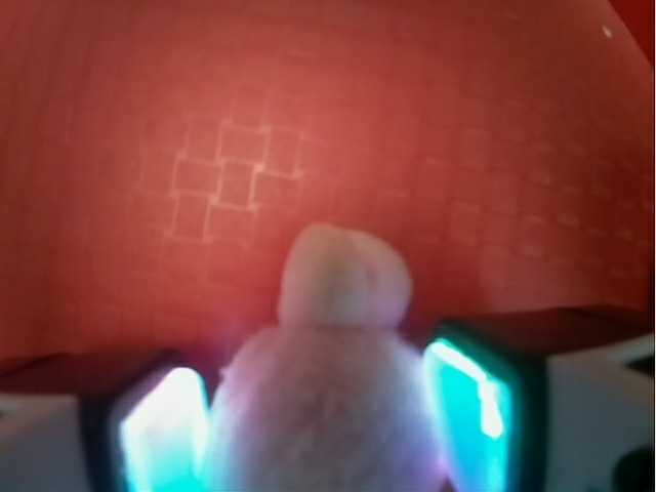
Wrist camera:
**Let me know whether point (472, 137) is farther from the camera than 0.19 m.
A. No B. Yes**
A

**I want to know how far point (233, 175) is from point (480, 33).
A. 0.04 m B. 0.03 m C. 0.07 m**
C

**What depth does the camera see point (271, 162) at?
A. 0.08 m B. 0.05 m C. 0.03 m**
A

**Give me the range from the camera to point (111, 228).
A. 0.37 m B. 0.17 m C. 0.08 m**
C

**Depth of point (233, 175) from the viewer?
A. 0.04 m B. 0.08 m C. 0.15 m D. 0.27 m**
B

